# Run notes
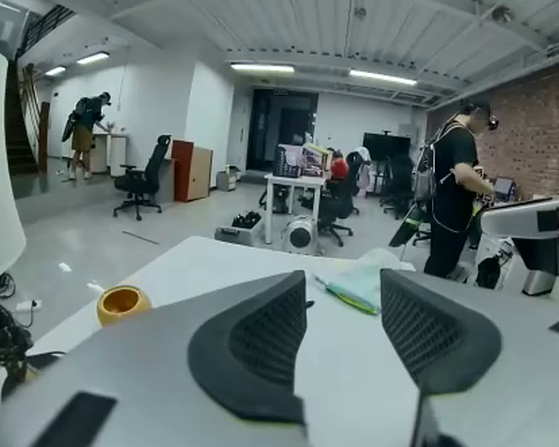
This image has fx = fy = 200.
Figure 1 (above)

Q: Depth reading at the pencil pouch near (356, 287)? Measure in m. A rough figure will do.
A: 0.4 m
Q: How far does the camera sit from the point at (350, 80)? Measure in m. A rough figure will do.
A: 3.2 m
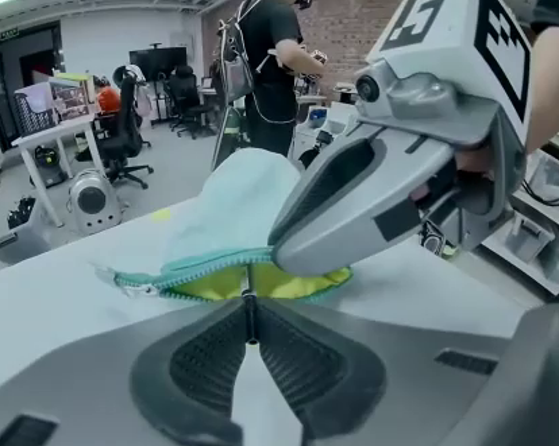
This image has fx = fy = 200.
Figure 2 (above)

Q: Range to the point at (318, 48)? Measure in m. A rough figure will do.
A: 2.0 m
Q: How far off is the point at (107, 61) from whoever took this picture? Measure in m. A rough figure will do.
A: 2.3 m
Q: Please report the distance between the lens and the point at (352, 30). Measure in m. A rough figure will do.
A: 1.7 m
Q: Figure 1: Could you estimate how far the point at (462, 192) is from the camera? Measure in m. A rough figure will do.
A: 0.8 m
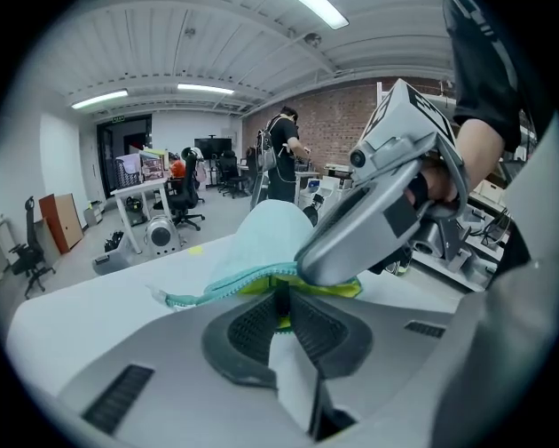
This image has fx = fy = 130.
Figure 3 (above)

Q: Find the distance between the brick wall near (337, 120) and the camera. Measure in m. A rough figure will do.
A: 1.9 m
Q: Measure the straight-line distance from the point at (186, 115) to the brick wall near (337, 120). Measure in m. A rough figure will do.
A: 4.2 m
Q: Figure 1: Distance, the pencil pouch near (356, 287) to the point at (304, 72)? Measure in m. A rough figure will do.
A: 4.4 m
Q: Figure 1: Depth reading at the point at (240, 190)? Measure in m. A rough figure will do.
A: 4.6 m
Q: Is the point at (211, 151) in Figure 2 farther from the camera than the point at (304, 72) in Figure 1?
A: No
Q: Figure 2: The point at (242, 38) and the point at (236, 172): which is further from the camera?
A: The point at (242, 38)
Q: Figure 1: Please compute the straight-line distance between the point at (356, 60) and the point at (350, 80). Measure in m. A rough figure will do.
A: 0.6 m
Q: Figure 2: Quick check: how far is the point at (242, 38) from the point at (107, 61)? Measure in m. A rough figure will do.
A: 4.1 m
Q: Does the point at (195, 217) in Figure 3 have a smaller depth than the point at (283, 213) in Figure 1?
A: Yes
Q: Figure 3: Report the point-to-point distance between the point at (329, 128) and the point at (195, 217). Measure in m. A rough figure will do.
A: 2.8 m
